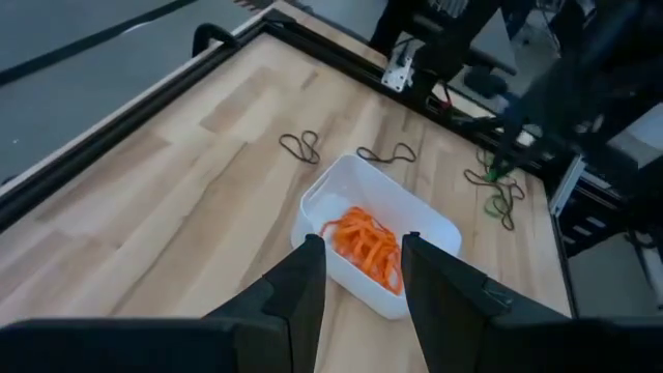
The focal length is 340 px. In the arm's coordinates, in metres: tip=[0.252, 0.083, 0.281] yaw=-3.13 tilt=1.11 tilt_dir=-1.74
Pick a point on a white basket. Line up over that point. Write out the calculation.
White basket: pixel (353, 184)
Spot straight below the gripper: below the picture
Offset right in the picture ≈ 0.106 m
Offset up in the picture ≈ 0.272 m
Picture right, in the arm's axes = (cos(yaw), sin(yaw)) = (cos(-3.13), sin(-3.13)) = (-1.000, -0.012)
Picture up, in the arm's axes = (-sin(yaw), cos(yaw)) = (0.012, -1.000)
Move = offset right × picture right + offset up × picture up = 0.106 × (-1.000, -0.012) + 0.272 × (0.012, -1.000) = (-0.103, -0.273) m
Goal = tip + move = (0.252, 0.083) + (-0.103, -0.273) = (0.149, -0.190) m
Length of the move = √((-0.103)² + (-0.273)²) = 0.292 m
Lined up before the move (within 0.02 m)? 0.292 ≥ 0.02, so no
